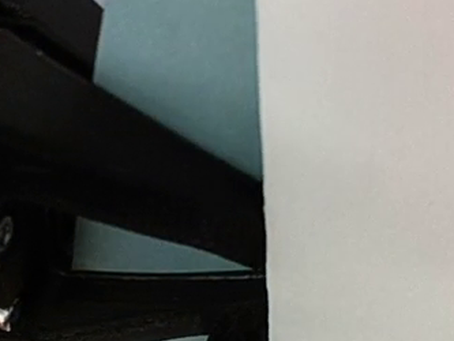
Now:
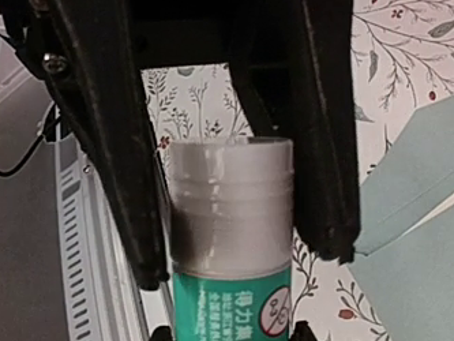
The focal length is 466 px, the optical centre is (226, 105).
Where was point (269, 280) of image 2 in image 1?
moved
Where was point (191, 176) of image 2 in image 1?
moved
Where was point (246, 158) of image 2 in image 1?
moved
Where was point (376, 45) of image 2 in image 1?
hidden
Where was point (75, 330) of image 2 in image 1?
out of view
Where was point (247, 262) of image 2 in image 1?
moved
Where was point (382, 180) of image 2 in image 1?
out of view
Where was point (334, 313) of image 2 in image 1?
out of view
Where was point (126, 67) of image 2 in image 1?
moved
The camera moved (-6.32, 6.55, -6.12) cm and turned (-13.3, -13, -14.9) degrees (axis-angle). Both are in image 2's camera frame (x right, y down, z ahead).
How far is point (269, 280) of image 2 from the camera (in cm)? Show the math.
Match in image 1: it moved, so can't triangulate
Depth ~ 7.5 cm
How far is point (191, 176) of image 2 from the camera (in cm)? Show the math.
Match in image 1: it moved, so can't triangulate
Depth ~ 7.6 cm
